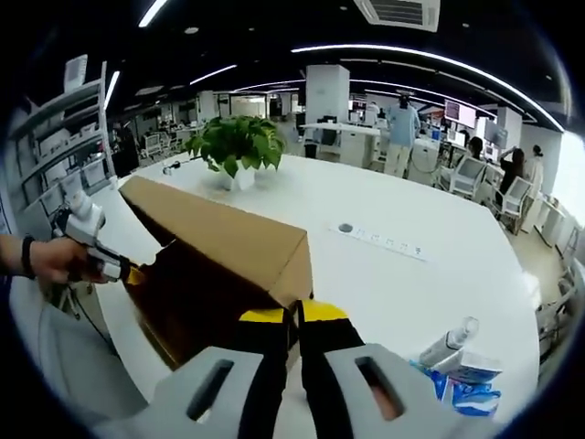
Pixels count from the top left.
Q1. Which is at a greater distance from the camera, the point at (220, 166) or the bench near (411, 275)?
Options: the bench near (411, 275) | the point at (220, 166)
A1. the point at (220, 166)

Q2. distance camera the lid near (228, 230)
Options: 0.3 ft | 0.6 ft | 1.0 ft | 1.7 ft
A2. 0.3 ft

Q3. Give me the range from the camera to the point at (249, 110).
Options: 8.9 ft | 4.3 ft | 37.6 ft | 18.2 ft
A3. 18.2 ft

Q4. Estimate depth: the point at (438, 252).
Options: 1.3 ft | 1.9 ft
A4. 1.3 ft

